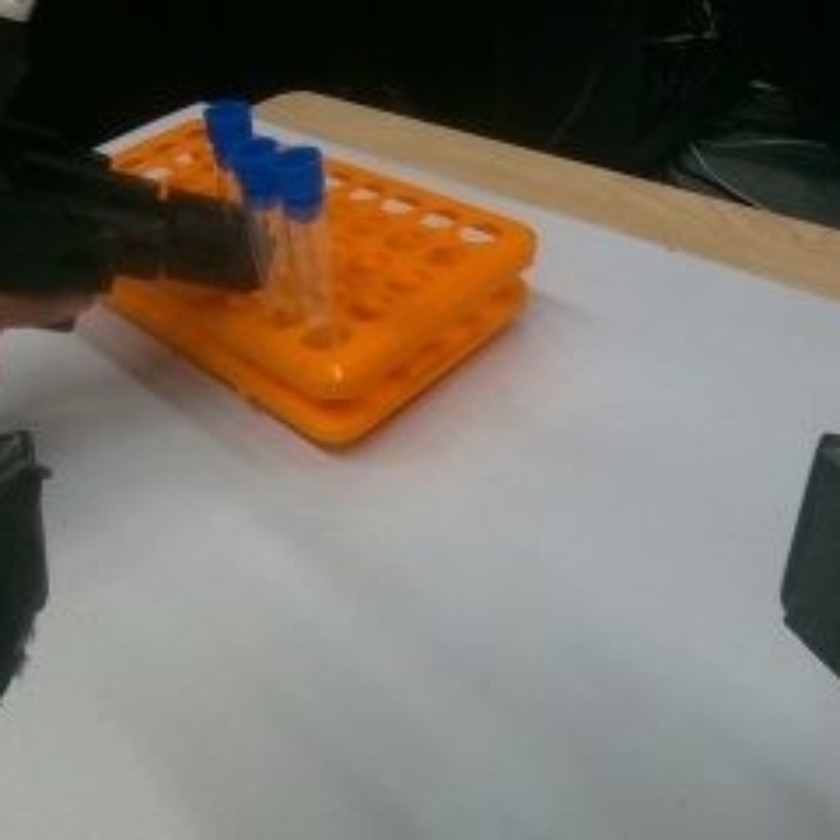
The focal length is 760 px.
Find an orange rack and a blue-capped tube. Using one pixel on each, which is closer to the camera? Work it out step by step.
Orange rack: at (432, 257), depth ≈ 31.4 cm
Blue-capped tube: at (302, 166), depth ≈ 22.9 cm
Compare the depths: 22.9 < 31.4
Closer: blue-capped tube
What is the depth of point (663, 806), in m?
0.193
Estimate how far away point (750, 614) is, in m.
0.229
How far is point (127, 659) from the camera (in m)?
0.244
